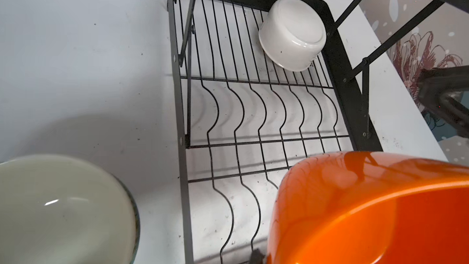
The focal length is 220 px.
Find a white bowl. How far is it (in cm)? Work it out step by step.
Location: (292, 34)
Opposite edges: (274, 62), (310, 6)
Apparent size = sqrt((310 - 274)^2 + (62 - 6)^2) = 67 px
Actual size: about 10.8 cm
Depth = focal length * actual size / apparent size = 220 * 10.8 / 67 = 35.5 cm
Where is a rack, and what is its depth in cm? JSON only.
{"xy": [347, 77], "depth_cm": 37.6}
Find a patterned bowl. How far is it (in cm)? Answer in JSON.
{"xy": [37, 237], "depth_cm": 18.1}
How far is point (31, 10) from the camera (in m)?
0.26
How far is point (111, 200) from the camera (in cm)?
17.8
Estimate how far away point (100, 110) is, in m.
0.25
